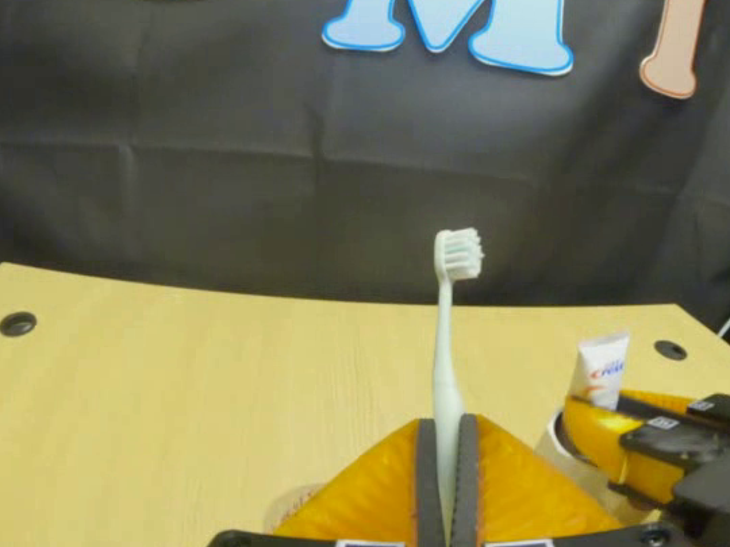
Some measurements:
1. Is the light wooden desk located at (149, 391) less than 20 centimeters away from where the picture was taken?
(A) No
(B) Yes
A
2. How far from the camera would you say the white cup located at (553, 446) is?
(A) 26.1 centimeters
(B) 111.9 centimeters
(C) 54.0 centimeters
A
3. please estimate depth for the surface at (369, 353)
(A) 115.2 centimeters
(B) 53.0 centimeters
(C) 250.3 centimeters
B
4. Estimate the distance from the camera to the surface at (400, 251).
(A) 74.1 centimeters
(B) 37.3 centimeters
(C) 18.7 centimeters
A
